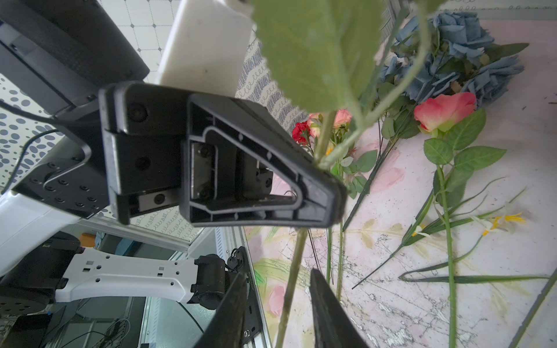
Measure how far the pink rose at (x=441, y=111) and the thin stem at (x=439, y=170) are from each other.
8.7cm
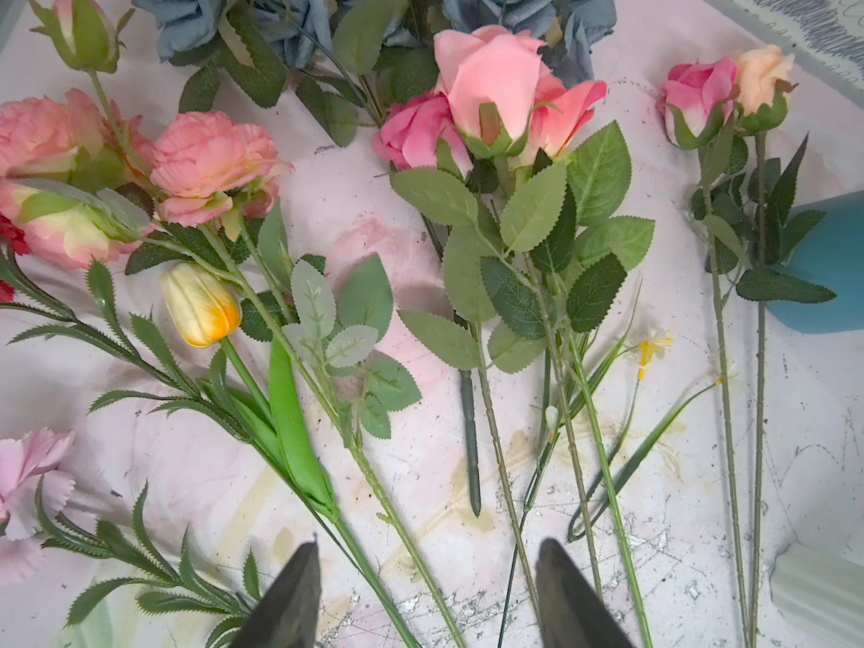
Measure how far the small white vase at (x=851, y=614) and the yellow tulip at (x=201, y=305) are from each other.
45.2cm
